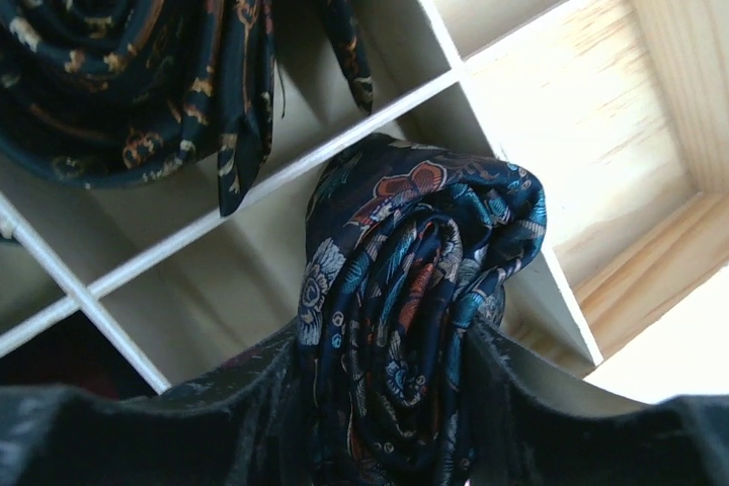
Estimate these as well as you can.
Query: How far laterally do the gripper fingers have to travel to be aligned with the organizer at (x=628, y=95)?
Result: Right 0.102 metres.
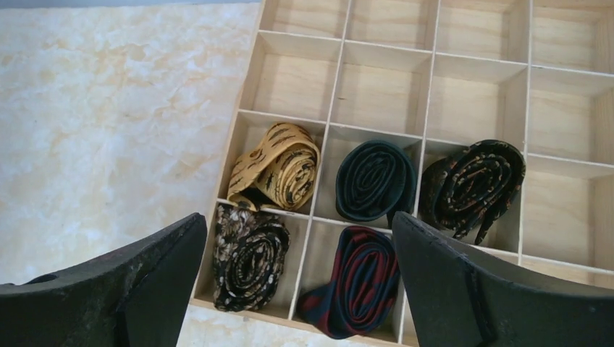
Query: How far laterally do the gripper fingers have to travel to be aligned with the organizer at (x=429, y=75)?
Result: Right 0.150 metres.
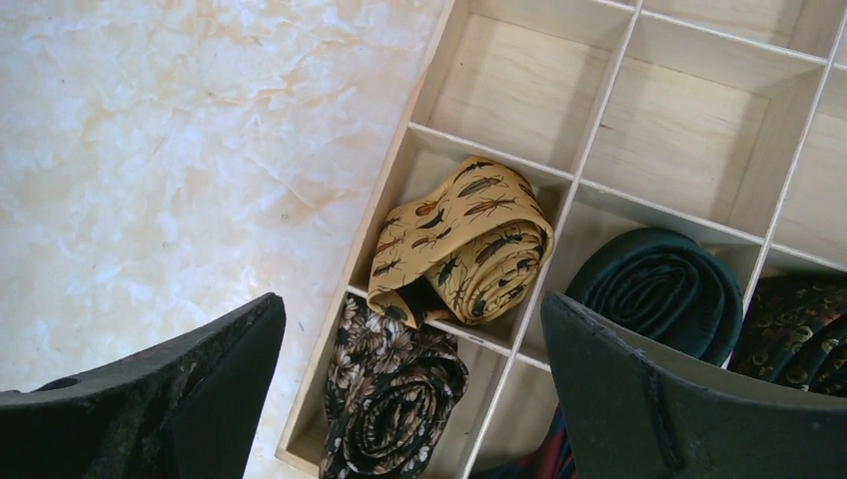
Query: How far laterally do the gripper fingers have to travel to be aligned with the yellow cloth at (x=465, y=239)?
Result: Right 0.026 metres.
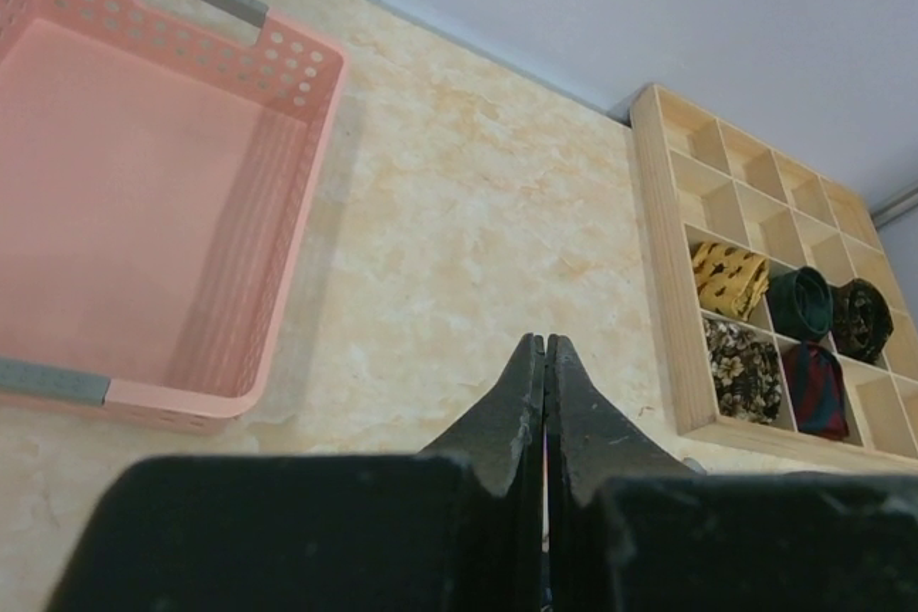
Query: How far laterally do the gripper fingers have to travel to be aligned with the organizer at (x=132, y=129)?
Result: Left 0.288 metres.
